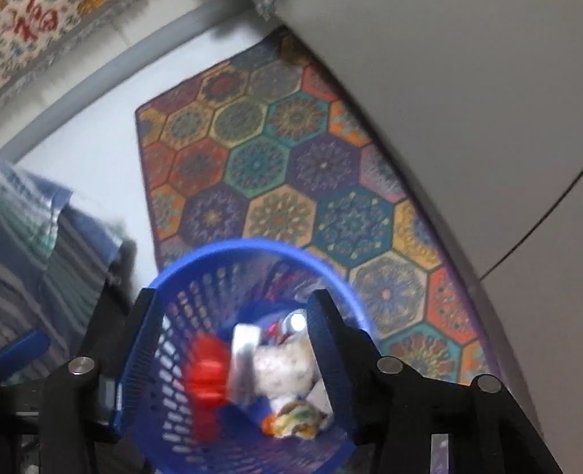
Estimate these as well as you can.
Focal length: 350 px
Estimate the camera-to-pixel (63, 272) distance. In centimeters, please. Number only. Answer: 41.9
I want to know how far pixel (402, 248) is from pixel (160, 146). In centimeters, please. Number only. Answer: 55.8
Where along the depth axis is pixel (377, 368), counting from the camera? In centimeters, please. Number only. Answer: 7.9
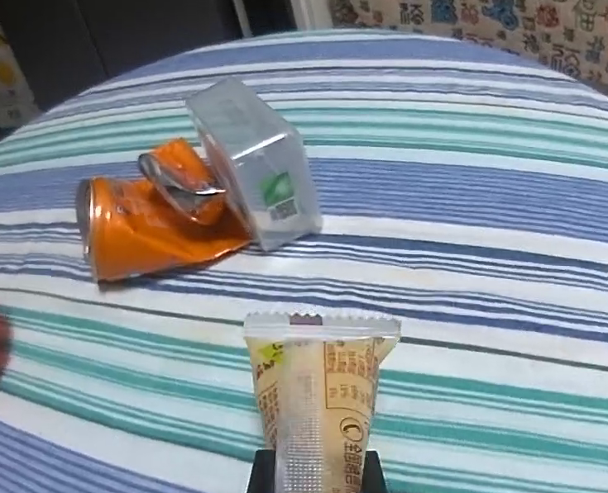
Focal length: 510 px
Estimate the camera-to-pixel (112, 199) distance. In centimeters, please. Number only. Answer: 23.0
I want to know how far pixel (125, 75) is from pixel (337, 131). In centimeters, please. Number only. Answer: 29.6
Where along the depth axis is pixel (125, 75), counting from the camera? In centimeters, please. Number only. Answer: 49.6
